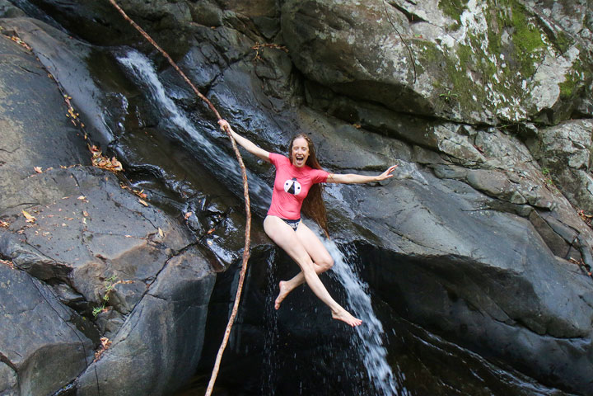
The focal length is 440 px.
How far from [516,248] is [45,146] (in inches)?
239

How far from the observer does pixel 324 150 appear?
21.8 ft

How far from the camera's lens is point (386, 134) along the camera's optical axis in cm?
685

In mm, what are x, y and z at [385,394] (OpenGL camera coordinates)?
(1112, -2468, -5488)

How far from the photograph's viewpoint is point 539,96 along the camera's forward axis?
729 cm

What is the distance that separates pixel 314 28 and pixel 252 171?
2345mm

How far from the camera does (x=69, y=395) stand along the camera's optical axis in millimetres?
4059

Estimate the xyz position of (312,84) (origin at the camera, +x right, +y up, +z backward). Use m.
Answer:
(0.26, 1.84, -7.09)

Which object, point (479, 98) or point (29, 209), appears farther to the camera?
point (479, 98)

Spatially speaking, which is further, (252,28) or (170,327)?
(252,28)

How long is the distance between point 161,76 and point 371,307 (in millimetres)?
4898

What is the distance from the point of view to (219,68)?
276 inches

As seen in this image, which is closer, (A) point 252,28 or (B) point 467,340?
(B) point 467,340

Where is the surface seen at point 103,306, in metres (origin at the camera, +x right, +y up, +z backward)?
(-1.93, -1.08, -4.37)

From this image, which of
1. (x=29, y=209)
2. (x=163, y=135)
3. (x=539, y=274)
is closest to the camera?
(x=29, y=209)

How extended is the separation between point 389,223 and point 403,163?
1.16 m

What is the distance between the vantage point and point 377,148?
6723mm

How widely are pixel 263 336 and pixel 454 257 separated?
264 cm

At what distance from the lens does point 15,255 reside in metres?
4.21

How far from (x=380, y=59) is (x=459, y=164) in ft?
6.40

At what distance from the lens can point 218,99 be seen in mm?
6805

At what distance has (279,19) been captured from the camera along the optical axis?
7.42m

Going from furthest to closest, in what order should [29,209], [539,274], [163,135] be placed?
[163,135] → [539,274] → [29,209]
